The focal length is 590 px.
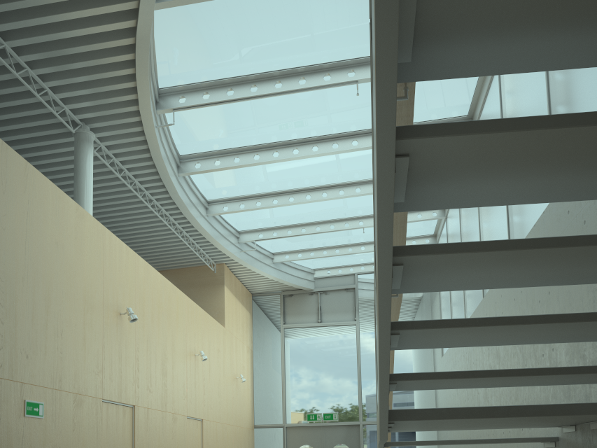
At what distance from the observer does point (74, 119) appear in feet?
24.9

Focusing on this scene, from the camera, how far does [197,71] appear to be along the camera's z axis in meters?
7.86

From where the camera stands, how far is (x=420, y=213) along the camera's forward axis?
12.7 m

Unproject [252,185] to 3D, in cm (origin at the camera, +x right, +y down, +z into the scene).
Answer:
(-79, -61, 1095)

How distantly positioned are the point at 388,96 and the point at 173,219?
9.46 meters

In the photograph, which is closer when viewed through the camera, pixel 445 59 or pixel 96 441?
pixel 445 59

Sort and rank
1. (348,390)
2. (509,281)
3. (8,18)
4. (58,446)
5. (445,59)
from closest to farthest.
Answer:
(445,59) → (509,281) → (58,446) → (8,18) → (348,390)

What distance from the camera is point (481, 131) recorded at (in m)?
1.68

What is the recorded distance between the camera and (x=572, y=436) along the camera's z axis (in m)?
4.43

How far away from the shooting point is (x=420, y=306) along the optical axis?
15.4m

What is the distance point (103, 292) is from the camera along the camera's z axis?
7.15 metres

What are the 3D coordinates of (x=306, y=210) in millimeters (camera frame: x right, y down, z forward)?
(153, -232, 12177)

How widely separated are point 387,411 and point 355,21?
5291mm

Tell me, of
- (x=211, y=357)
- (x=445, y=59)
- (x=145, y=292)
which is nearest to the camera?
(x=445, y=59)

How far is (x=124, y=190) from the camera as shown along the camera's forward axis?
31.5 feet

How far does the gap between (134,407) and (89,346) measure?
140 centimetres

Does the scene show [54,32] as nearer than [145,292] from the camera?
Yes

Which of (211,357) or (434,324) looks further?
(211,357)

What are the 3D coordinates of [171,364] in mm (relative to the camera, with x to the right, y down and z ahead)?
(-1987, 2132, 9132)

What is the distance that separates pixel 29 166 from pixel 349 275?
10788 millimetres

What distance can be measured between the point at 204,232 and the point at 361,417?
6508 millimetres

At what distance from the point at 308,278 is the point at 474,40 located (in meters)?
14.3

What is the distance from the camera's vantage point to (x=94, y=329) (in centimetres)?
676
